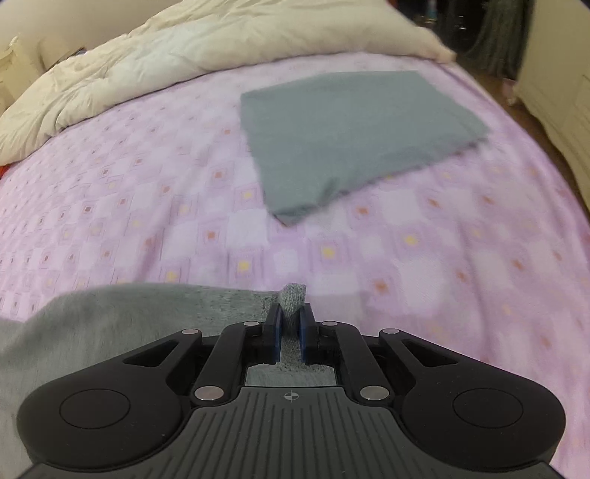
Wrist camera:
Compute the depth of the folded grey cloth at (x=354, y=139) in camera coordinates. Use cm.
=> 32.6
How far is the spot at pixel (x=461, y=224) from me, looking through this camera? Use cm.
=> 24.9
How far is the spot at pixel (x=299, y=49) located from the folded grey cloth at (x=354, y=139)? Use cm.
=> 34.9
How far is the spot at pixel (x=454, y=288) from where the picture was taken? Use cm.
=> 21.7
I'm wondering how far the spot at pixel (x=118, y=125) is from the spot at pixel (x=461, y=224). Use cm.
=> 66.3
In this picture, how far from the camera is the spot at pixel (x=487, y=339)? Use cm.
=> 18.6
